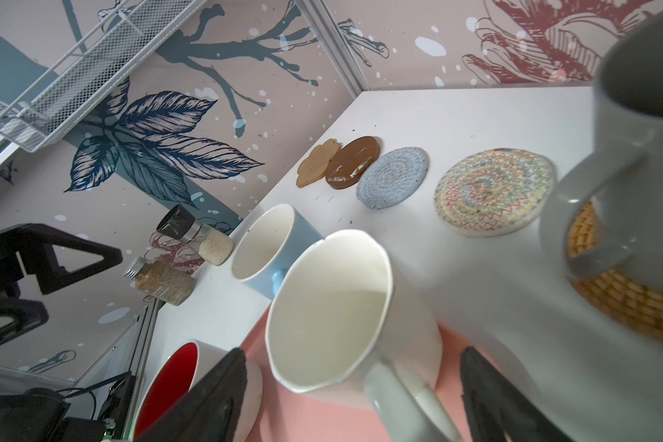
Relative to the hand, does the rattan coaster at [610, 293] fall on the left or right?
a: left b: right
b: right
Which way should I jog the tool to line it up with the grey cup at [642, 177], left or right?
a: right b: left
a: right
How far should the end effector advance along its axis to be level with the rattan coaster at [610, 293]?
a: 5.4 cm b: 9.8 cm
a: 5.4 cm
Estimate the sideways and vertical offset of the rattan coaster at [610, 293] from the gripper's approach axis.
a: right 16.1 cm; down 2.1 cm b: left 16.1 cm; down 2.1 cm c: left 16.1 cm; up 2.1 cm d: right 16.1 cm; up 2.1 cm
a: right 16.1 cm; down 2.1 cm
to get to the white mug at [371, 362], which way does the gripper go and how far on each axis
Right 0.9 cm; down 1.1 cm; forward 0.6 cm.
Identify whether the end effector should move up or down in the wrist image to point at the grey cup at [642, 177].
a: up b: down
a: up
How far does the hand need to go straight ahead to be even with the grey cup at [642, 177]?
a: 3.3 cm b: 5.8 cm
a: 3.3 cm
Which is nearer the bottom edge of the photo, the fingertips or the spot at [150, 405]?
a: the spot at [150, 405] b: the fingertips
a: the spot at [150, 405]
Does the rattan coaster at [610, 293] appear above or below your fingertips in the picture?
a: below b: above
b: above
